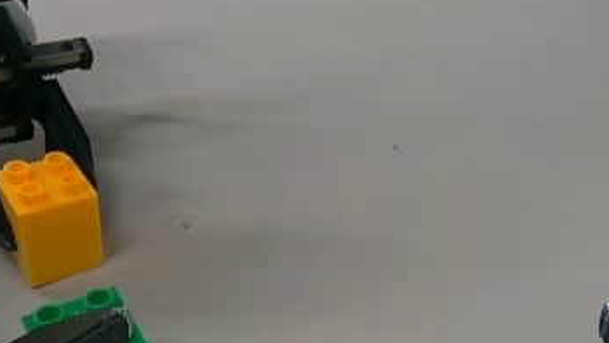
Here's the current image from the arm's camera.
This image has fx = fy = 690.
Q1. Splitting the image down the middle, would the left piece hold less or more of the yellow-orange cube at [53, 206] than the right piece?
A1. more

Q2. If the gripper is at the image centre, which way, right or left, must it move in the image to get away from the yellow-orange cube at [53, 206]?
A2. right

